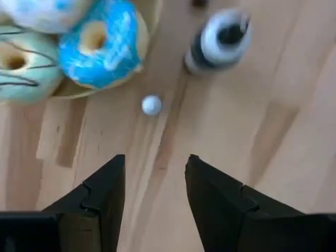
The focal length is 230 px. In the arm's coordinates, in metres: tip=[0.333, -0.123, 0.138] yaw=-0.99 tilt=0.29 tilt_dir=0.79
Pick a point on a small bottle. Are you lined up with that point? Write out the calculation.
Small bottle: at (218, 43)
Spot straight below the gripper: (156, 138)
Gap right in the image ≈ 0.036 m
Gap up in the image ≈ 0.068 m
Image right, in the arm's axes = (cos(yaw), sin(yaw)) = (cos(-0.99), sin(-0.99)) = (0.549, -0.836)
Image up, in the arm's axes = (-sin(yaw), cos(yaw)) = (0.836, 0.549)
Move = gap right * image right + gap up * image up = 0.036 * (0.549, -0.836) + 0.068 * (0.836, 0.549) = (0.077, 0.007) m
Target = tip + move = (0.333, -0.123) + (0.077, 0.007) = (0.410, -0.116) m
Length of the move = sqrt(0.077^2 + 0.007^2) = 0.077 m
Lined up (within 0.02 m)? 0.077 >= 0.02, so no
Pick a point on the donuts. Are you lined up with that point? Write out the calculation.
Donuts: at (52, 42)
Spot straight below the gripper: (156, 138)
Gap right in the image ≈ -0.097 m
Gap up in the image ≈ 0.092 m
Image right, in the arm's axes = (cos(yaw), sin(yaw)) = (cos(-0.99), sin(-0.99)) = (0.549, -0.836)
Image up, in the arm's axes = (-sin(yaw), cos(yaw)) = (0.836, 0.549)
Move = gap right * image right + gap up * image up = -0.097 * (0.549, -0.836) + 0.092 * (0.836, 0.549) = (0.024, 0.132) m
Target = tip + move = (0.333, -0.123) + (0.024, 0.132) = (0.357, 0.009) m
Length of the move = sqrt(0.024^2 + 0.132^2) = 0.134 m
Lined up (within 0.02 m)? 0.134 >= 0.02, so no
